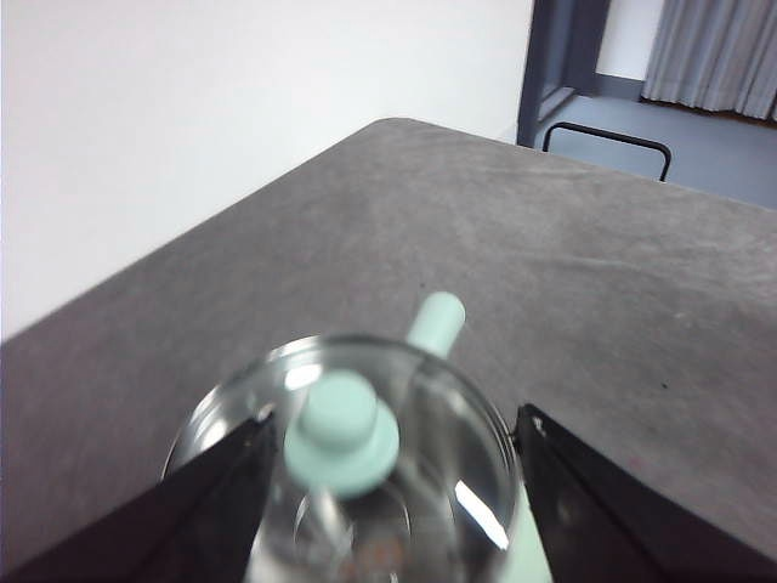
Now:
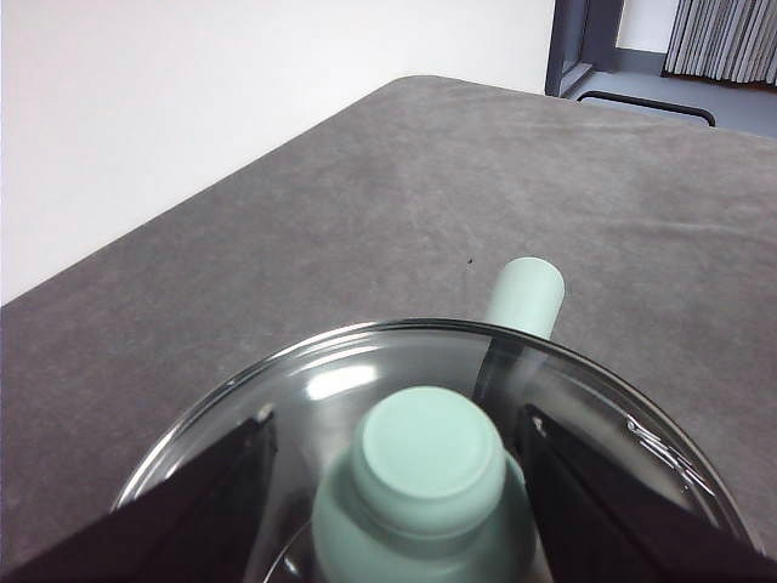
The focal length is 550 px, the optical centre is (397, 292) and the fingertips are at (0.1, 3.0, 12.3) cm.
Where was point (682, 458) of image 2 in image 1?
[501, 433]
